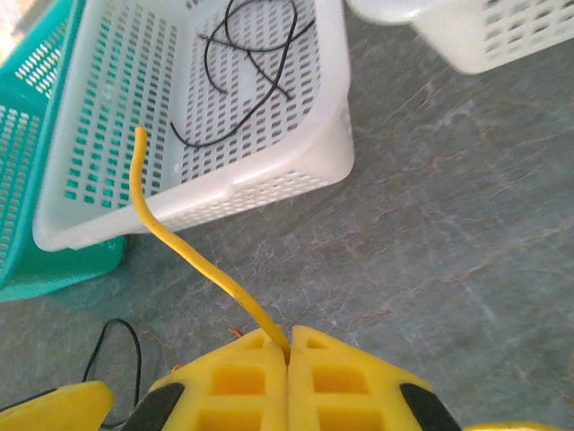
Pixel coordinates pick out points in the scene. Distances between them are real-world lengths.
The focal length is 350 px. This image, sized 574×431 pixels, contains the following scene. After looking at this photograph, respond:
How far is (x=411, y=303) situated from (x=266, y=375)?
15.6 centimetres

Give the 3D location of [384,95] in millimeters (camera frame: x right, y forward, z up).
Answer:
(69, 256, 85)

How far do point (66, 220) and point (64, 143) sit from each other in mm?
70

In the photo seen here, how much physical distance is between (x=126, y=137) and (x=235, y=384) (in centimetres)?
31.7

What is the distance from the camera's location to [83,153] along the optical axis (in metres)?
0.30

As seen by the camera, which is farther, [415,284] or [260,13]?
[260,13]

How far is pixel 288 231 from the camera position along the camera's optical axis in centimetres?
26.7

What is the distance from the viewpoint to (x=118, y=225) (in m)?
0.20

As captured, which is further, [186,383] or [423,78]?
[423,78]

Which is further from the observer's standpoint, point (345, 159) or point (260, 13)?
point (260, 13)

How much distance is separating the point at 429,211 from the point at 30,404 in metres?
0.25

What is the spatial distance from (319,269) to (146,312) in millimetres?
185

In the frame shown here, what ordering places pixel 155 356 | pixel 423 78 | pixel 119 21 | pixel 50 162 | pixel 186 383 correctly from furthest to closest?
pixel 119 21
pixel 155 356
pixel 50 162
pixel 423 78
pixel 186 383

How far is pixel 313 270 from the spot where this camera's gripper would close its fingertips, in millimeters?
153

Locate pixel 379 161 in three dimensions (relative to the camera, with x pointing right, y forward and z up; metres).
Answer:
(0.062, 0.242, 0.035)

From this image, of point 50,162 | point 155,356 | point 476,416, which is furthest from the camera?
point 155,356

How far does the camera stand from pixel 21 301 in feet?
1.56

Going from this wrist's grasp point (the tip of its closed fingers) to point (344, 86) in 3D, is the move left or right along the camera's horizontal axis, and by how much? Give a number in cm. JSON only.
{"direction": "right", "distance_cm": 2.2}

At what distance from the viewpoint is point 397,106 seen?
247mm

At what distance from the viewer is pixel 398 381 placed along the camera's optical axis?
6.5 cm

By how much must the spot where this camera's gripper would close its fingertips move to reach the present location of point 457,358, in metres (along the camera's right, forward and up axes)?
(0.088, 0.090, -0.042)

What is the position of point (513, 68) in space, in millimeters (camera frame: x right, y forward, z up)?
(135, 211, 87)

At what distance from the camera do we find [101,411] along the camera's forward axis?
196mm

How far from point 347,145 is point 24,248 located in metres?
0.25

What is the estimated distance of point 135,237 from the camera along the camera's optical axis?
1.222 feet

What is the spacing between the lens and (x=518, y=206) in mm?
189

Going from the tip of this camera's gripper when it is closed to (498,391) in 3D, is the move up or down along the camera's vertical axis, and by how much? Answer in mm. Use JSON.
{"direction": "down", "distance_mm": 53}
